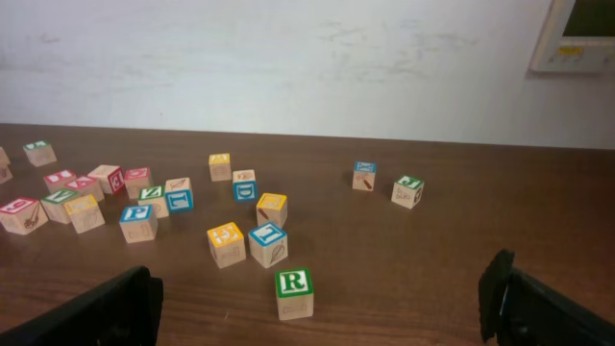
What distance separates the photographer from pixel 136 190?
43.5 centimetres

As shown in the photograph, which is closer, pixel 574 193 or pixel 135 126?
pixel 574 193

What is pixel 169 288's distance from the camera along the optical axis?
30.4 cm

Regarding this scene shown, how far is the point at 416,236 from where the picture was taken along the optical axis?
37.3 cm

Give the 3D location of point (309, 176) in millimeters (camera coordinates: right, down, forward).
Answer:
(8, 7, 498)

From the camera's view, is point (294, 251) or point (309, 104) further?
point (309, 104)

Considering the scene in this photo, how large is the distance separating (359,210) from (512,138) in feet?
1.310

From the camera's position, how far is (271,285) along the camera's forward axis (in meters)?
0.308

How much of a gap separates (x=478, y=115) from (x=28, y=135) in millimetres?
897

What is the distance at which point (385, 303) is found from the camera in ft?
0.955

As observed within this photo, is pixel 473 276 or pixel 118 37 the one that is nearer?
pixel 473 276

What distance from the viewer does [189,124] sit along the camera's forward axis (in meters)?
0.652

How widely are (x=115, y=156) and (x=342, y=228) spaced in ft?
1.412

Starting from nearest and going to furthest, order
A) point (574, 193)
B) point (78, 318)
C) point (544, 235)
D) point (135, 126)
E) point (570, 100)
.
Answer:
1. point (78, 318)
2. point (544, 235)
3. point (574, 193)
4. point (570, 100)
5. point (135, 126)

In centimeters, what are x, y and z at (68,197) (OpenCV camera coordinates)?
(-29.5, 3.2, 38.6)

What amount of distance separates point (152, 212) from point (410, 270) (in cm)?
29.7

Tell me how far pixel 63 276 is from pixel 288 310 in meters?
0.237

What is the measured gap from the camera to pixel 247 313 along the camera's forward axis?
0.922 ft

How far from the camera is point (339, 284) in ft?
1.020

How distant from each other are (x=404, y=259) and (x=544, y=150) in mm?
450

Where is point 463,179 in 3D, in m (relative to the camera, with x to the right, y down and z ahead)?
(0.252, 0.012, 0.493)

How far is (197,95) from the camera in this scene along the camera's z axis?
2.029 feet

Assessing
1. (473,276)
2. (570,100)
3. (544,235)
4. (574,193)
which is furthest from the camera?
(570,100)
